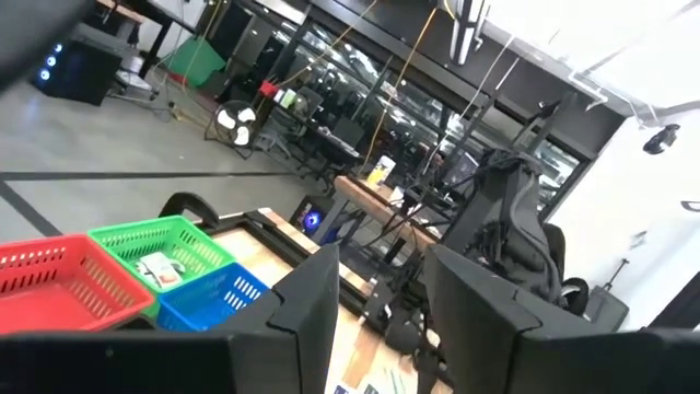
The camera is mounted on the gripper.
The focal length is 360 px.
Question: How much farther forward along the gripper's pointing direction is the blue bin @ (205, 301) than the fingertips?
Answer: 291 mm

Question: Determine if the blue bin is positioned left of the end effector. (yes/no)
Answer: yes

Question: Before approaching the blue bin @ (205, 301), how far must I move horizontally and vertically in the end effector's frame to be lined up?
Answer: 203 mm left, then 226 mm down

